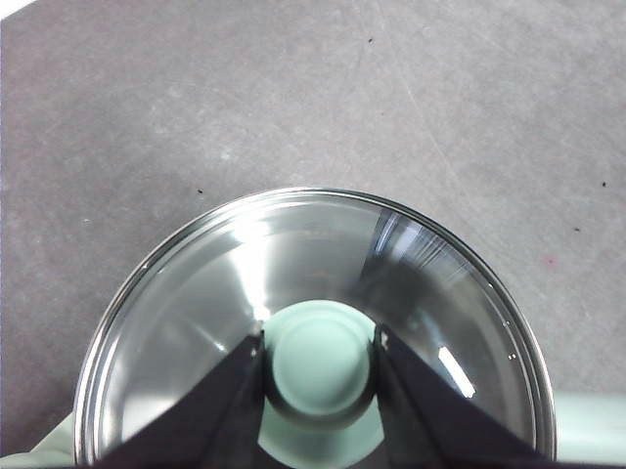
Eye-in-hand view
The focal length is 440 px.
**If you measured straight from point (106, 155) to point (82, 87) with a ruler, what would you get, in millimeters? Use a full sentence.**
Measured in 3D, the distance from point (106, 155) to point (82, 87) is 83 millimeters.

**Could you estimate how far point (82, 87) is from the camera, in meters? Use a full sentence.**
Point (82, 87) is at a depth of 0.398 meters.

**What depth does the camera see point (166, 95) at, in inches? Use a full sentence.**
In camera coordinates, point (166, 95) has a depth of 15.6 inches.

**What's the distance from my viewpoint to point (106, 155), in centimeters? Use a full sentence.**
From the viewpoint of this photo, point (106, 155) is 36.6 centimeters away.

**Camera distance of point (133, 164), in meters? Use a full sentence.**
The depth of point (133, 164) is 0.363 meters.

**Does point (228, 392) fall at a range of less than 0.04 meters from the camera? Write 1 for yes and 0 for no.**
0

